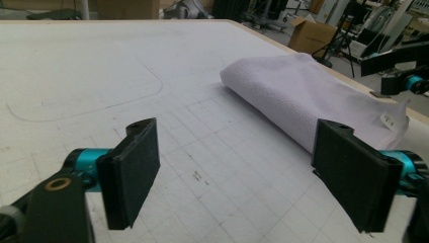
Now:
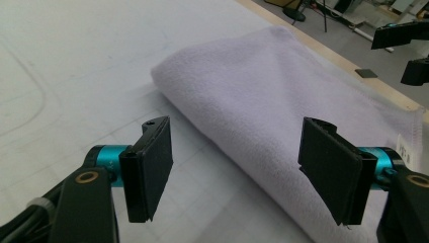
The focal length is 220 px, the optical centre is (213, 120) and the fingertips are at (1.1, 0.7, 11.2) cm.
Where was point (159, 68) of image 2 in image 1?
[226, 69]
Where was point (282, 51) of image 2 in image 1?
[303, 66]
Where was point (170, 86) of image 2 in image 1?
[233, 78]
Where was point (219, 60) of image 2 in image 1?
[261, 66]
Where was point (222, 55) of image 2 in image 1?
[263, 64]
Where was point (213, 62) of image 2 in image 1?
[258, 66]
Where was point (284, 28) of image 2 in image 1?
[305, 54]
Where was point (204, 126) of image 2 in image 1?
[254, 99]
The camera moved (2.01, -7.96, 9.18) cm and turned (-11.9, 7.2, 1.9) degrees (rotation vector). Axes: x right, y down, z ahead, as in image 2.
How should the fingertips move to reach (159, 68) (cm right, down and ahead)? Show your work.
In image 1: (226, 69)
Lens distortion: small
Without the rotation = (226, 69) rotated by (11.9, -7.2, -1.9) degrees = (196, 18)
Parallax in y = 18 - 68 = -50 px
Pixels from centre = 18 - 120 = -102 px
Depth = (focal length * move down - pixels from centre * move ahead) / parallax = (220 * (-7.96) - (-102) * 9.18) / (-50) = (-1751.2 - (-936.36)) / (-50) = -814.84 / (-50) = 16.3 cm
Right of the camera = (x - centre x) * depth / focal length = (159 - 213) * 16.3 / 220 = -4.0 cm
Down from the camera = (y - centre y) * depth / focal length = (68 - 120) * 16.3 / 220 = -3.9 cm
Offset = (right, down, depth) - fingertips = (-4.0, -3.9, 16.3) - (1.1, 0.7, 11.2) = (-5.1, -4.6, 5.1) cm
Would closing now pinch that exact spot? no
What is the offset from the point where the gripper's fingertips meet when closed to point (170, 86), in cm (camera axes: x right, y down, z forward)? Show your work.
In image 1: (233, 78)
Lens distortion: small
Without the rotation = (233, 78) rotated by (11.9, -7.2, -1.9) degrees = (203, 28)
Parallax in y = 28 - 86 = -58 px
Pixels from centre = 28 - 120 = -92 px
Depth = (focal length * move down - pixels from centre * move ahead) / parallax = (220 * (-7.96) - (-92) * 9.18) / (-58) = (-1751.2 - (-844.56)) / (-58) = -906.64 / (-58) = 15.6 cm
Right of the camera = (x - centre x) * depth / focal length = (170 - 213) * 15.6 / 220 = -3.0 cm
Down from the camera = (y - centre y) * depth / focal length = (86 - 120) * 15.6 / 220 = -2.4 cm
Offset = (right, down, depth) - fingertips = (-3.0, -2.4, 15.6) - (1.1, 0.7, 11.2) = (-4.1, -3.1, 4.4) cm
Would closing now pinch that exact spot? no
